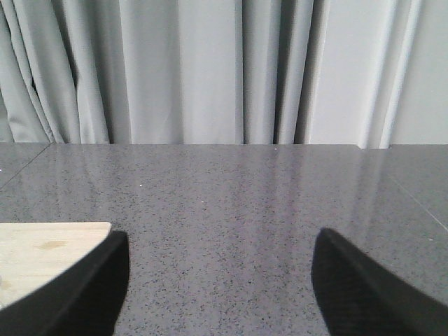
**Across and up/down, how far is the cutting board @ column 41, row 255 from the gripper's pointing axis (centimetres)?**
Left by 20.7 centimetres, down by 16.8 centimetres

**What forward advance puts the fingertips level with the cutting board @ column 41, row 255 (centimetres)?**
Around 23.4 centimetres

